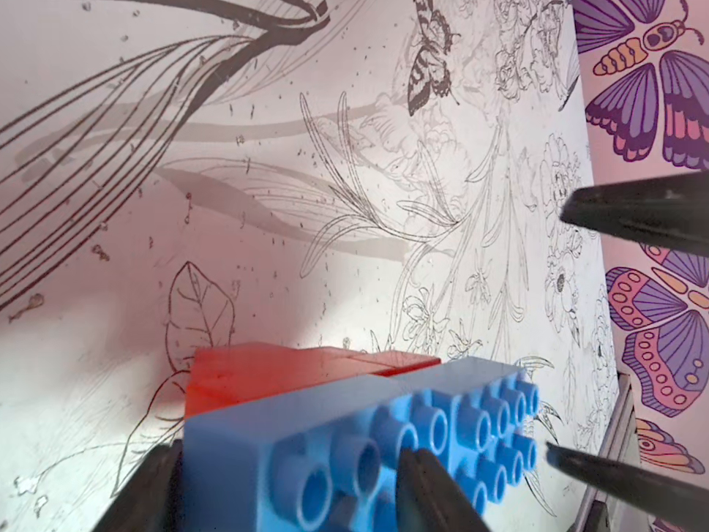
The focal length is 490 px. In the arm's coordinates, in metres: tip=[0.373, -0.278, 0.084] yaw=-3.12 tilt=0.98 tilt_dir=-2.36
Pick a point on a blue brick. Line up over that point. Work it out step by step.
Blue brick: at (287, 513)
Spot straight below the gripper: (296, 475)
Error right in the picture ~ -0.016 m
Error up in the picture ~ 0.002 m
Picture right, in the arm's axes = (cos(yaw), sin(yaw)) = (cos(-3.12), sin(-3.12)) = (-1.000, -0.022)
Picture up, in the arm's axes = (-sin(yaw), cos(yaw)) = (0.022, -1.000)
Move = error right * picture right + error up * picture up = -0.016 * (-1.000, -0.022) + 0.002 * (0.022, -1.000) = (0.016, -0.002) m
Target = tip + move = (0.373, -0.278) + (0.016, -0.002) = (0.389, -0.280) m
Distance to move = sqrt(0.016**2 + (-0.002)**2) = 0.016 m
Lined up before the move (within 0.02 m)? 0.016 < 0.02, so yes
